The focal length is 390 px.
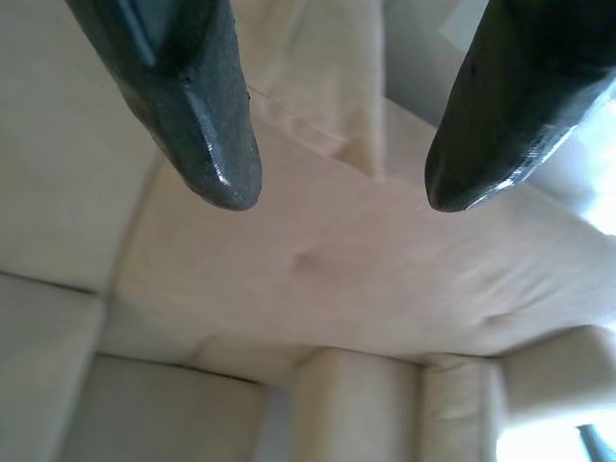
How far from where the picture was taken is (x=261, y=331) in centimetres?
91.6

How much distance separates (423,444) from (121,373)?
2.482 feet

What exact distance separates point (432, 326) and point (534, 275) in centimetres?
25.5

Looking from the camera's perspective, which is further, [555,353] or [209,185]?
[555,353]

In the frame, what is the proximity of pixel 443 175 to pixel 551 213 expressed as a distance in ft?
2.940

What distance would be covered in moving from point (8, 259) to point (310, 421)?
729 mm

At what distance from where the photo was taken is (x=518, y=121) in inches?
2.49

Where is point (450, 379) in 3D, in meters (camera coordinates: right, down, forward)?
(0.314, 0.337, 0.858)

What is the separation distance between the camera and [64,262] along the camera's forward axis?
32.32 inches

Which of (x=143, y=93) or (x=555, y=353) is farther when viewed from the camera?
(x=555, y=353)

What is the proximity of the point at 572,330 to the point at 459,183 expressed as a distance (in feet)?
3.464

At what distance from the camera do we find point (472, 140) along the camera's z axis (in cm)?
7.6

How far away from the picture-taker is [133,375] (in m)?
1.018

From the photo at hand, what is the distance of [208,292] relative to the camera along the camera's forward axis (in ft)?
2.755

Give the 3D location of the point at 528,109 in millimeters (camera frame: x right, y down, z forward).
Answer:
(35, -18, 61)

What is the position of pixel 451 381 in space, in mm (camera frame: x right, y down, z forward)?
(315, 341, 856)

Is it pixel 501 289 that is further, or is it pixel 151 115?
pixel 501 289

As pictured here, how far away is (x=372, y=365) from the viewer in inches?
35.52

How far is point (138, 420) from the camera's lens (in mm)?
975

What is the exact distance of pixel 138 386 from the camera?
1010 millimetres

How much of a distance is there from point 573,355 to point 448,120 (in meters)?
1.015
